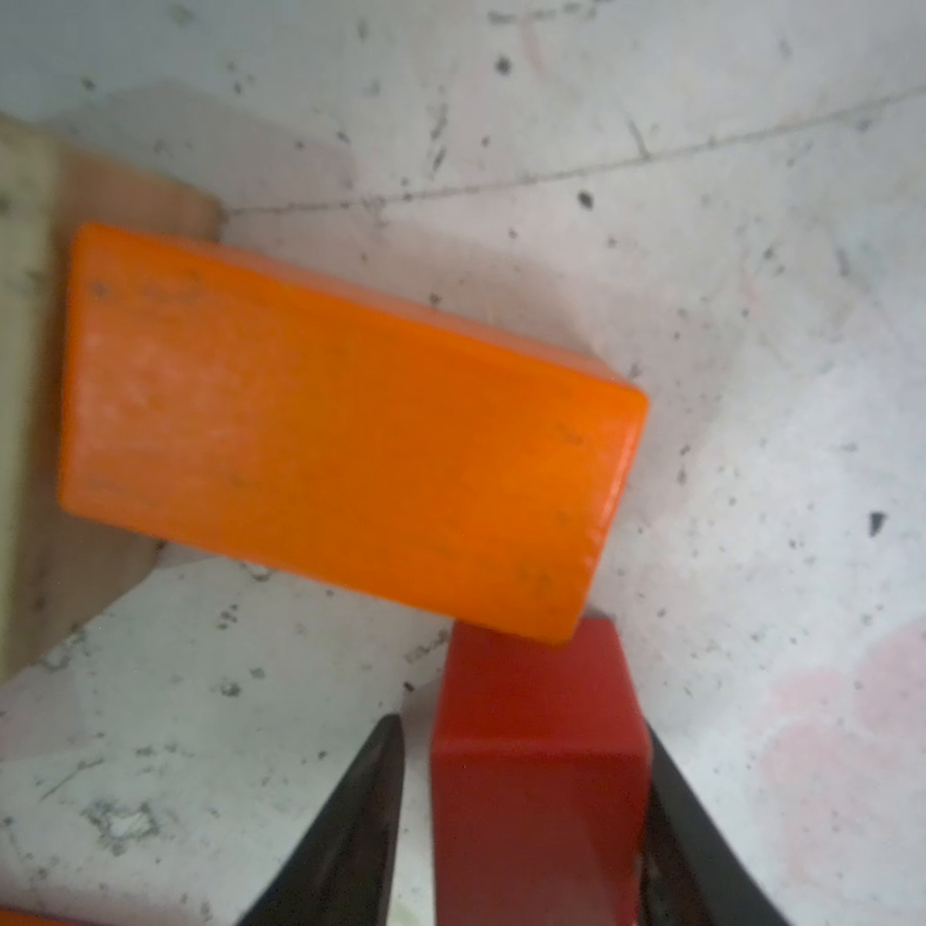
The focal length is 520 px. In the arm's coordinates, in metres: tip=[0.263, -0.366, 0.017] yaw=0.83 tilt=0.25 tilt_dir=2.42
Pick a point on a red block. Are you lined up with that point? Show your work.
Red block: pixel (536, 769)
Spot straight below the gripper: (513, 746)
Gap right in the picture ~ 0.004 m
Gap up in the picture ~ 0.020 m (measured in the arm's xy plane; from this camera angle, the point appears below the landing spot)
Picture right, in the arm's axes = (cos(yaw), sin(yaw)) = (cos(0.83), sin(0.83)) = (0.675, 0.738)
Picture up, in the arm's axes = (-sin(yaw), cos(yaw)) = (-0.738, 0.675)
Move = gap right * picture right + gap up * picture up = 0.004 * (0.675, 0.738) + 0.020 * (-0.738, 0.675) = (-0.012, 0.016) m
Goal = tip + move = (0.263, -0.366) + (-0.012, 0.016) = (0.251, -0.350) m
Distance to move = sqrt((-0.012)**2 + 0.016**2) = 0.02000 m
Lined up (within 0.02 m)? 0.02000 >= 0.02, so no
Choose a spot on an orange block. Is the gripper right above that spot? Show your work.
Orange block: pixel (342, 434)
Spot straight below the gripper: (513, 746)
Gap right in the picture ~ -0.017 m
Gap up in the picture ~ 0.060 m
Picture right, in the arm's axes = (cos(yaw), sin(yaw)) = (cos(0.83), sin(0.83)) = (0.675, 0.738)
Picture up, in the arm's axes = (-sin(yaw), cos(yaw)) = (-0.738, 0.675)
Move = gap right * picture right + gap up * picture up = -0.017 * (0.675, 0.738) + 0.060 * (-0.738, 0.675) = (-0.056, 0.028) m
Goal = tip + move = (0.263, -0.366) + (-0.056, 0.028) = (0.207, -0.338) m
Distance to move = sqrt((-0.056)**2 + 0.028**2) = 0.063 m
Lined up (within 0.02 m)? 0.063 >= 0.02, so no
